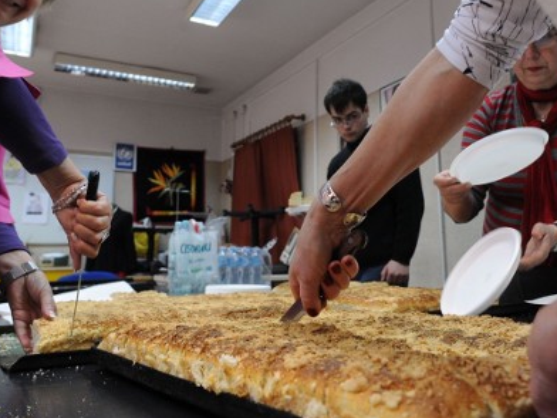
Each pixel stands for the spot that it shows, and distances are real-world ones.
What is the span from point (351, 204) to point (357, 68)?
3968 mm

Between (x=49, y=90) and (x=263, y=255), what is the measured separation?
525 centimetres

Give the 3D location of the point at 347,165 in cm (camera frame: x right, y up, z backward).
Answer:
(12, 7, -82)

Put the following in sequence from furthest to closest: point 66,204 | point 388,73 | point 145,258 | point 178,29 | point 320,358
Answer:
point 145,258
point 178,29
point 388,73
point 66,204
point 320,358

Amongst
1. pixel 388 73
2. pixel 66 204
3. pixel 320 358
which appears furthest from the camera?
pixel 388 73

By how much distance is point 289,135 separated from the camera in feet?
18.2

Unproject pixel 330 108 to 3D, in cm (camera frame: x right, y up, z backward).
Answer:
(29, 56, -275)

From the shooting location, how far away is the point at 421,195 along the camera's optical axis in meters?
2.60

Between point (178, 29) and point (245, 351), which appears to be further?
point (178, 29)

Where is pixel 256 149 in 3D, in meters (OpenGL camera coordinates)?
(-0.27, 0.75, -6.33)

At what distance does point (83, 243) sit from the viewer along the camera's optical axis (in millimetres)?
1024

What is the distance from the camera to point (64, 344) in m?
1.03

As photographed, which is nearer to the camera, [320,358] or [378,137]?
[320,358]

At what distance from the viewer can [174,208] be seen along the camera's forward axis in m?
7.43

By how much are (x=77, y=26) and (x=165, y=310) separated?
4.57m

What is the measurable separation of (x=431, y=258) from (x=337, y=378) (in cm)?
320

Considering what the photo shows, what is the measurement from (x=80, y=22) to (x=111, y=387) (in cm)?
476

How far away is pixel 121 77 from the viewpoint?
6140 millimetres

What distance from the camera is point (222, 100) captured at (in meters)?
7.29

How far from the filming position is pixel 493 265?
1.08 metres

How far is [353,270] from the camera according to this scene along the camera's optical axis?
85 cm

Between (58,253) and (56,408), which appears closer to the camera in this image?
(56,408)

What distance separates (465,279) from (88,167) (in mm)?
6661
